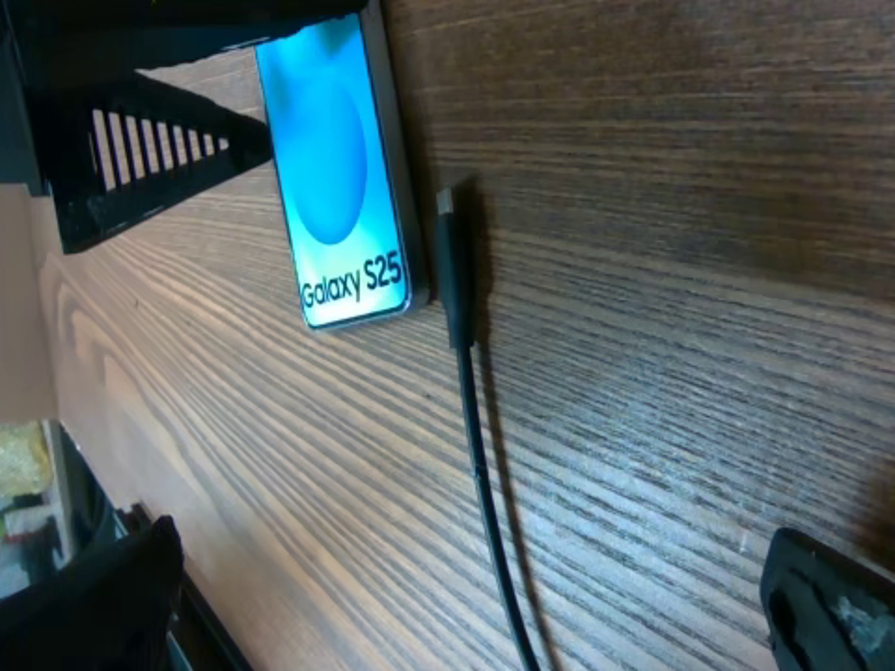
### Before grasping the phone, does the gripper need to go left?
Yes

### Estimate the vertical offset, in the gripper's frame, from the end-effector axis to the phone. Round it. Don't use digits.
Up seven centimetres

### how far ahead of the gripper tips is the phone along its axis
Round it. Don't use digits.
Twelve centimetres

